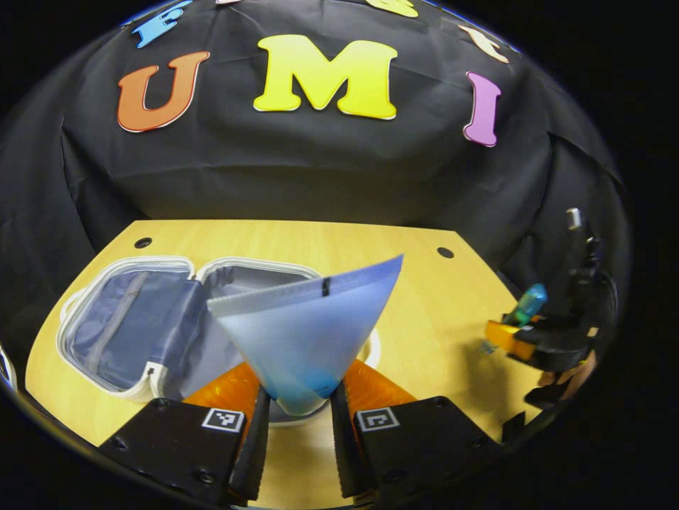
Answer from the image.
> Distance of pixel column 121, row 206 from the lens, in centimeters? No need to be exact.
Pixel column 121, row 206 sits about 44 centimeters away.
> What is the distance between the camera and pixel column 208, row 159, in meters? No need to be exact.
That's 0.44 meters.
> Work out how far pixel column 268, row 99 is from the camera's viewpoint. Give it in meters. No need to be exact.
I'd say 0.38 meters.
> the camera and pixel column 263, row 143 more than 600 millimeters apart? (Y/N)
N
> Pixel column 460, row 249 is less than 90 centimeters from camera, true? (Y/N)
Y
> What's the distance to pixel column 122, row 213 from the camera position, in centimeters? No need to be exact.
Around 45 centimeters.
